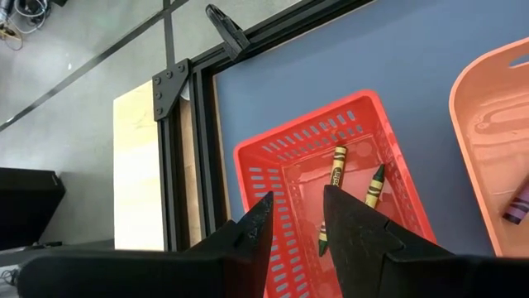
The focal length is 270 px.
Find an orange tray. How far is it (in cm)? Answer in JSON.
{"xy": [489, 95], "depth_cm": 17.6}
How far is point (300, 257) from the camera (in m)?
0.231
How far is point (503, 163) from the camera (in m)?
0.175
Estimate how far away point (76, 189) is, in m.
2.036
